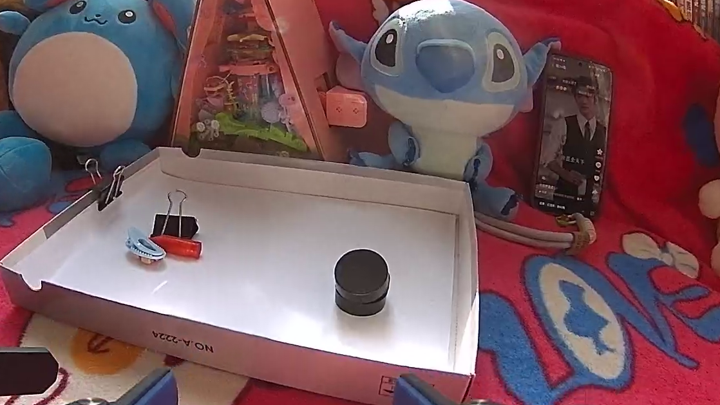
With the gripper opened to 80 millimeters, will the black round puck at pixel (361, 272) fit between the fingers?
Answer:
yes
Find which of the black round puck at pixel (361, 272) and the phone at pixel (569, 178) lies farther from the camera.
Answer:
Probably the phone.
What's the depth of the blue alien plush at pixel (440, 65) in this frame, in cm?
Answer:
Close to 34.5 centimeters.
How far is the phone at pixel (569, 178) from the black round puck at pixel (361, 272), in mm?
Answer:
That's roughly 274 millimeters.
